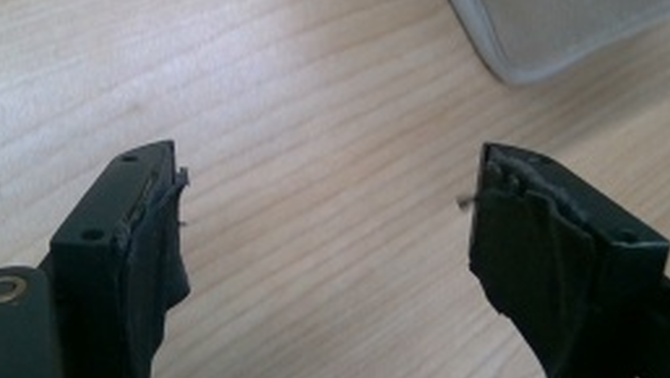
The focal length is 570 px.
1. Okay, how far behind the point at <509, 238> does the point at <494, 58> sit?
A. 4 in
B. 18 in
C. 8 in
A
2. Which is at less depth: the point at <139, 43> or the point at <452, 327>?
A. the point at <452, 327>
B. the point at <139, 43>
B
3. Estimate the true distance between the point at <494, 58> and the point at <319, 92>.
A. 5 in
B. 3 in
C. 9 in
B
